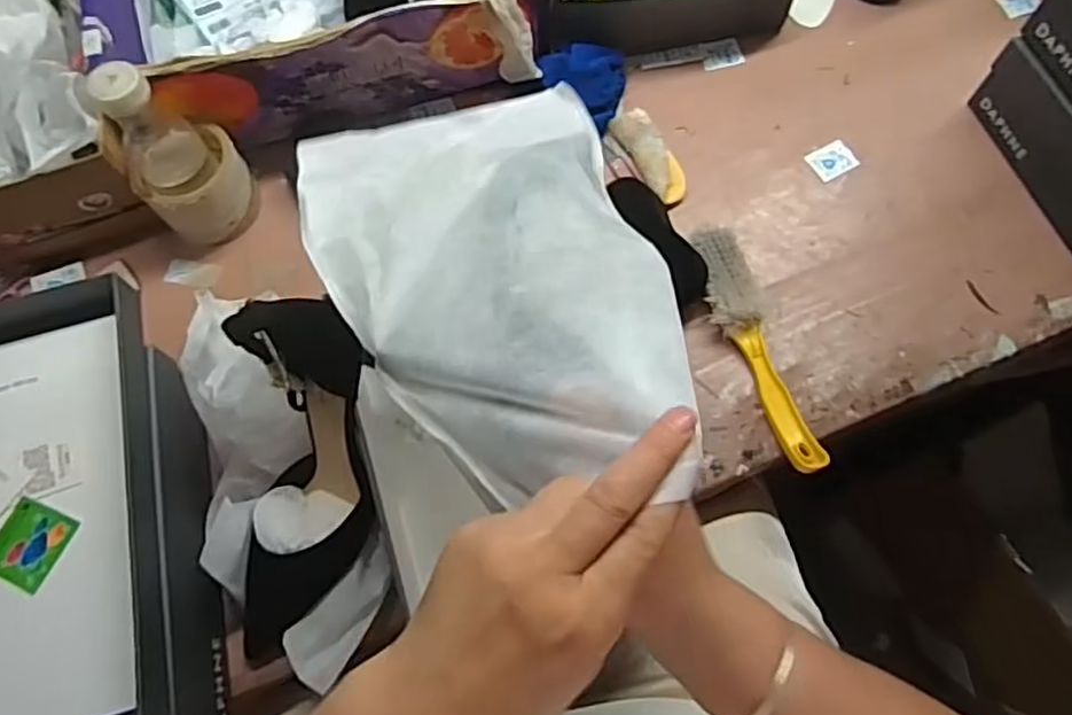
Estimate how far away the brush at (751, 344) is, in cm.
64.3
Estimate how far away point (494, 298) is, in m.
0.409
